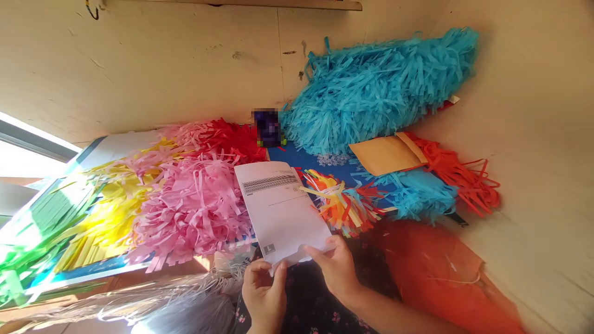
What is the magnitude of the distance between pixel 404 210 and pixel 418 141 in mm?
337

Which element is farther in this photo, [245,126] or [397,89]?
[245,126]

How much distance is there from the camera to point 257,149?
18.92 inches

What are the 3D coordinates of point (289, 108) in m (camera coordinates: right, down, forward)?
(-0.047, -0.321, 0.601)

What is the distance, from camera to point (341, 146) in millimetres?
533

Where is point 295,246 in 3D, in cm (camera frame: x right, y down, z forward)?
(-1.0, 21.8, 30.1)

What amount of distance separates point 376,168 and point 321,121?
265mm

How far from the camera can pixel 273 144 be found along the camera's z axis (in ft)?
1.68

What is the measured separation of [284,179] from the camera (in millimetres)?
344

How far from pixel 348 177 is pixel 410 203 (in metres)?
0.18

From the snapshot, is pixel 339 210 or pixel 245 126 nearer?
pixel 339 210

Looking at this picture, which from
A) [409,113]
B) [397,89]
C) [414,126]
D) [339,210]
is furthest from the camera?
[414,126]

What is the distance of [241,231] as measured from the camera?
0.34m

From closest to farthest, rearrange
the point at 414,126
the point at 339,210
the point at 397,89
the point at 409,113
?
the point at 339,210 < the point at 397,89 < the point at 409,113 < the point at 414,126

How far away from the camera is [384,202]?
0.40 meters

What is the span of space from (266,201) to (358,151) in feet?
1.20

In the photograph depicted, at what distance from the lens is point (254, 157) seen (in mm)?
452

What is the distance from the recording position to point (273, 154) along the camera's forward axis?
0.52 metres

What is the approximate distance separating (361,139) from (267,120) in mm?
336

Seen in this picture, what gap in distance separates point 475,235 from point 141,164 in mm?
1101

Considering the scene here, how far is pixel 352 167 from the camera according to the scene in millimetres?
484

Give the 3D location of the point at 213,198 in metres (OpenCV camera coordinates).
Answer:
(-0.208, 0.100, 0.351)

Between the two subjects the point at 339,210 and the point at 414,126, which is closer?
the point at 339,210
